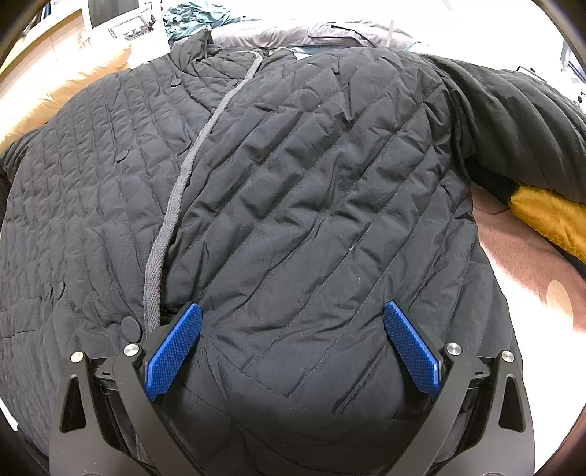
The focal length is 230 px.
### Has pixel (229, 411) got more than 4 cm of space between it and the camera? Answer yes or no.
yes

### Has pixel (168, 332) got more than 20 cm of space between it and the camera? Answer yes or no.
no

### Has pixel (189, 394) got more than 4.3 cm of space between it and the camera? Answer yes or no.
yes

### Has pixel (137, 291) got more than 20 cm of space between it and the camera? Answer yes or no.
no

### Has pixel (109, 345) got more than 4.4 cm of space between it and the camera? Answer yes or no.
yes

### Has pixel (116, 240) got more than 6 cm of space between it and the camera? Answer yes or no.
yes

